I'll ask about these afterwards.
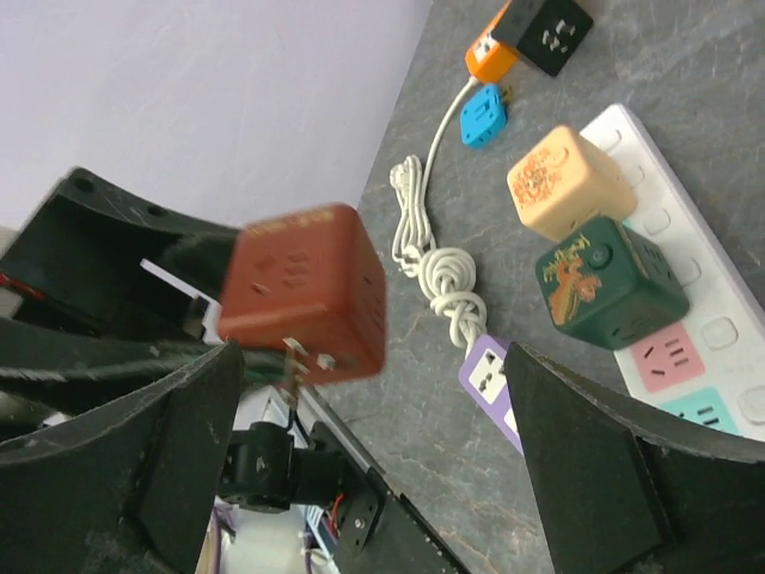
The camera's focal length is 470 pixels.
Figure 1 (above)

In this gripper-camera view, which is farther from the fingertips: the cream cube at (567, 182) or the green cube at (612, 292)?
The cream cube
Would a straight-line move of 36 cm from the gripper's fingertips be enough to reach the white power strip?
Yes
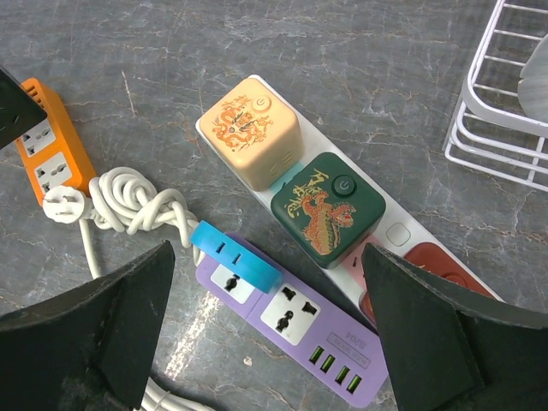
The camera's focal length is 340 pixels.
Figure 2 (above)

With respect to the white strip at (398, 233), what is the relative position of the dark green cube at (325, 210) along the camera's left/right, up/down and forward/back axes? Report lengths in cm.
6.2 cm left, 1.8 cm up, 4.5 cm back
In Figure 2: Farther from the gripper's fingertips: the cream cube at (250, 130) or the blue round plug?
The cream cube
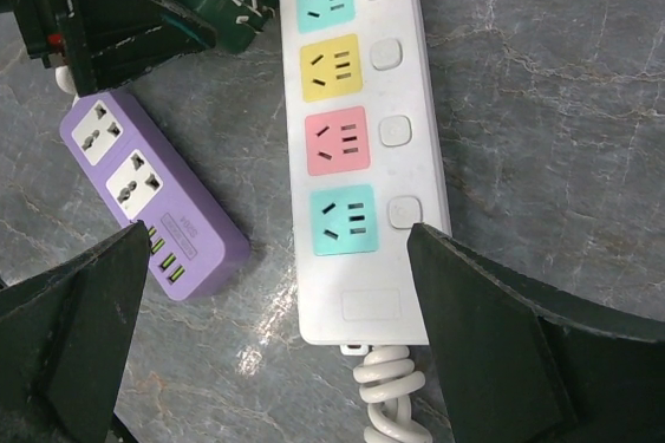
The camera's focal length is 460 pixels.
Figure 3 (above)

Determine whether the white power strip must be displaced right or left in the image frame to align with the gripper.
Left
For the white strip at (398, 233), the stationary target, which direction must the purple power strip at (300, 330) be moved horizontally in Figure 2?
Right
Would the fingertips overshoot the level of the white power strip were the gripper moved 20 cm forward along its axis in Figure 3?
Yes
